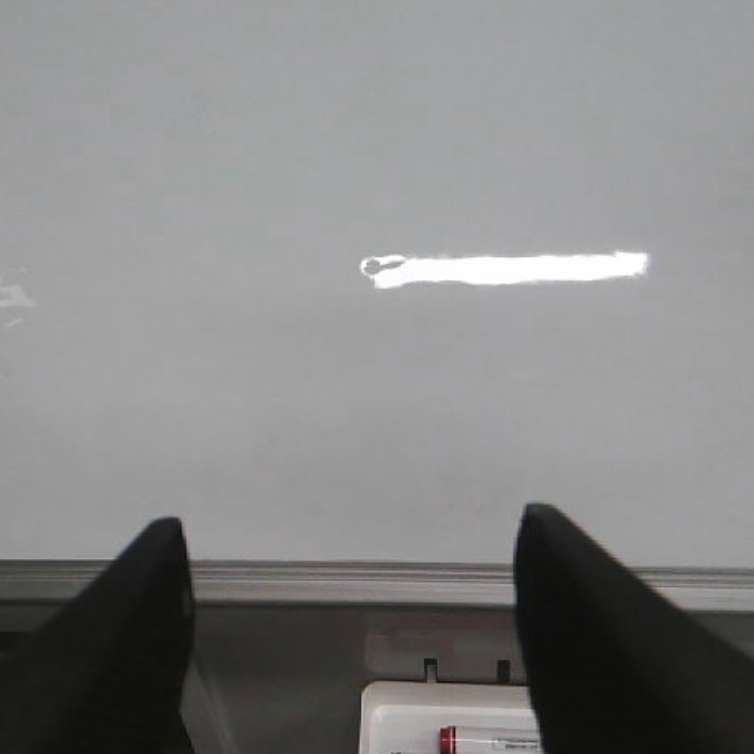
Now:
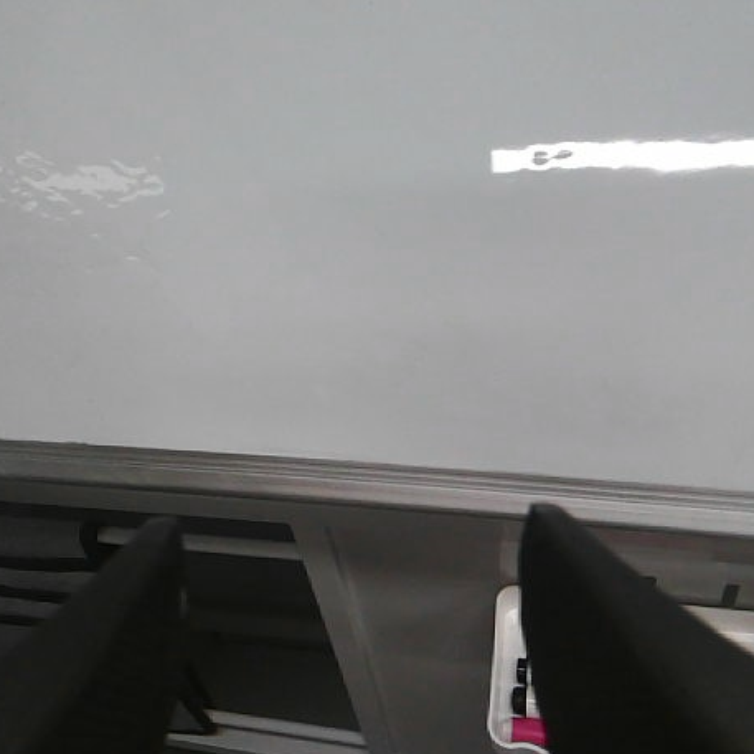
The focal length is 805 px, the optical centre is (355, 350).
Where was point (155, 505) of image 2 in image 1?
[5, 622]
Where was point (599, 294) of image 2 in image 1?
[433, 389]
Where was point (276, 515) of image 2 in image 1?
hidden
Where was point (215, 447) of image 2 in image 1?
[69, 555]
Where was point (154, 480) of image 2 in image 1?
[3, 594]
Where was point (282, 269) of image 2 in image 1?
[138, 373]
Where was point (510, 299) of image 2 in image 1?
[355, 395]
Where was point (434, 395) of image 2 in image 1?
[288, 489]
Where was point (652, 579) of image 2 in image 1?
[507, 663]
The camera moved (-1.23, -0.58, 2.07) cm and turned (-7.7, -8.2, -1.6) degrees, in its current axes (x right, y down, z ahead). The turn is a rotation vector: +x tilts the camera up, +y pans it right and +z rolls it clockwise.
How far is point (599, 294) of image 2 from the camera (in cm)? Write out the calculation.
In image 1: (433, 389)
Lens distortion: small
With the camera's turn undone = (433, 389) rotated by (7.7, 8.2, 1.6) degrees = (553, 284)
Parallax in x = 553 − 599 = -46 px
Pixels from centre = 553 − 355 = 198 px
Depth = (focal length × move right − pixels from centre × move ahead) ÷ parallax = (805 × (-1.23) − 198 × 2.07) ÷ (-46) = (-990.15 − 409.86) ÷ (-46) = -1400.01 ÷ (-46) = 30.4 cm
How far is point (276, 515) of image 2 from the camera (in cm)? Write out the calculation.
In image 1: hidden, so can't triangulate
Depth ≈ 39.0 cm
